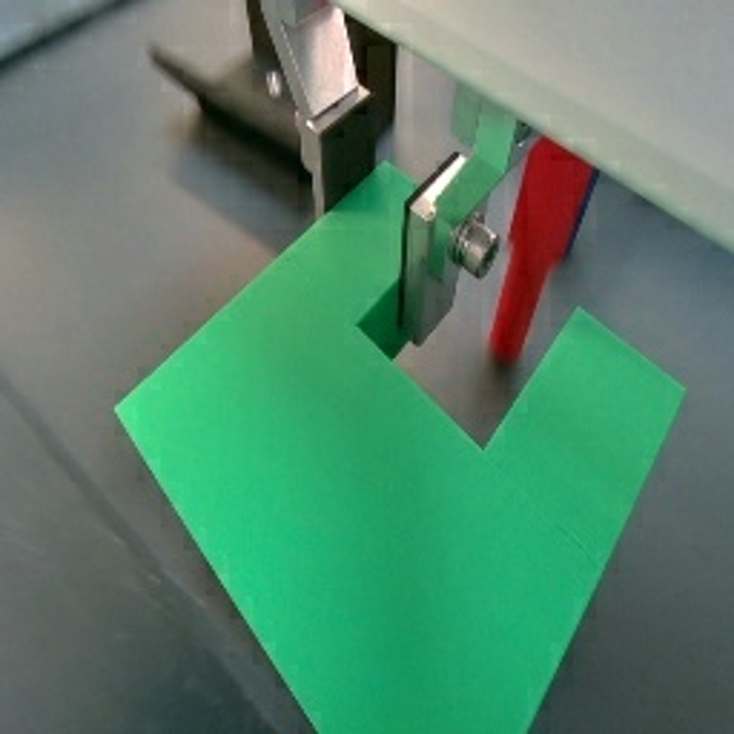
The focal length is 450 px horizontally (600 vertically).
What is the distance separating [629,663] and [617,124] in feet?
0.453

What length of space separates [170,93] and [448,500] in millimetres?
308

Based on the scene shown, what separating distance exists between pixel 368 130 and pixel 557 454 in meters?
0.093

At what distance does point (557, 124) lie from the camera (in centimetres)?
6.8

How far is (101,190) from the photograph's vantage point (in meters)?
0.262

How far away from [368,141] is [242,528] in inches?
3.86

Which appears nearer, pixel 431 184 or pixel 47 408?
pixel 431 184

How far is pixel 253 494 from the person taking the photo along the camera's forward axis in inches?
4.13

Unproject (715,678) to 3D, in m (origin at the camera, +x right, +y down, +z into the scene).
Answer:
(0.114, 0.075, 0.142)

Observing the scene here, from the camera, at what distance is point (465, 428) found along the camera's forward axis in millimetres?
185

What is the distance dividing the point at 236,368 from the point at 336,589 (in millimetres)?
52

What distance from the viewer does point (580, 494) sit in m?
0.103

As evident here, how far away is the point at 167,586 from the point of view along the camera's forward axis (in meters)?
0.157

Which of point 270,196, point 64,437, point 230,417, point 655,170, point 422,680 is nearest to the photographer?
point 655,170

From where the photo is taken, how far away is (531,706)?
3.35 inches

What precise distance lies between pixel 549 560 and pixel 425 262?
0.209 ft

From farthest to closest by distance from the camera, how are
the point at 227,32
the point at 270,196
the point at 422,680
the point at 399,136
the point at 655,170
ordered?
the point at 227,32
the point at 399,136
the point at 270,196
the point at 422,680
the point at 655,170

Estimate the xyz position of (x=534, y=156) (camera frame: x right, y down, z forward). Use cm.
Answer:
(5.7, -5.1, 14.5)

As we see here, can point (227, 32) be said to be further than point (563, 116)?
Yes

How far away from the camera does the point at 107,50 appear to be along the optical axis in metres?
0.342

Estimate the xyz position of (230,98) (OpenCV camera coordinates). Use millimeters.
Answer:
(-69, -109, 241)

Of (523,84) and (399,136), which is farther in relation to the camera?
(399,136)

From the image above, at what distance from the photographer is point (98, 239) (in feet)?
0.797
